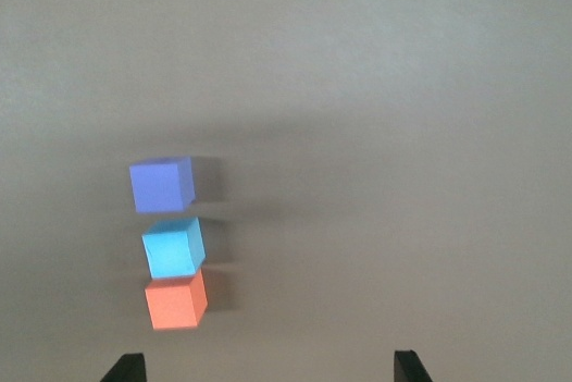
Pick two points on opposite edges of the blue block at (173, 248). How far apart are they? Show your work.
Real span ≈ 7.6 cm
Edges: (147, 254), (203, 242)
Span in pixels = sqrt((203 - 147)^2 + (254 - 242)^2) = 57 px
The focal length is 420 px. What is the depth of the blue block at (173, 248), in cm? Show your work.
Distance from the camera = focal length * real span / span in pixels = 420 * 7.6 / 57 = 56.0 cm
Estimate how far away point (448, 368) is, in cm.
64.3
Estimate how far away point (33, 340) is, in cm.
66.1
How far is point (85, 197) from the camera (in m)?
0.590
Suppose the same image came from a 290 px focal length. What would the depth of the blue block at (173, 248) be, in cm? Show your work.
Distance from the camera = focal length * real span / span in pixels = 290 * 7.6 / 57 = 38.7 cm
